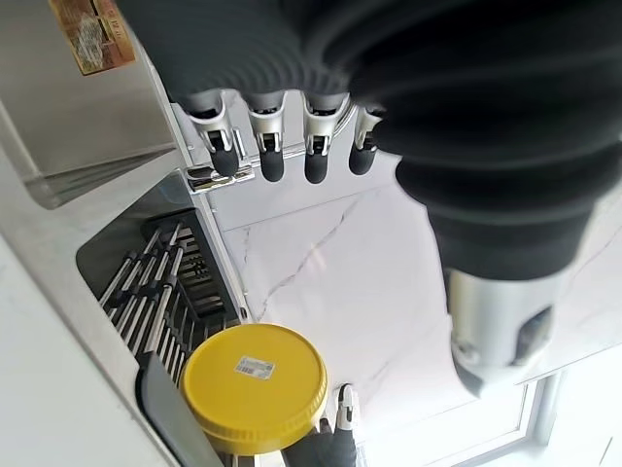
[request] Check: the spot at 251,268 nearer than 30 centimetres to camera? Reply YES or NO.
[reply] NO
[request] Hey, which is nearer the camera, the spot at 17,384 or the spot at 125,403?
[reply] The spot at 17,384, I think.
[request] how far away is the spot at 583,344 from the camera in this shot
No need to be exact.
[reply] Looks like 106 centimetres.
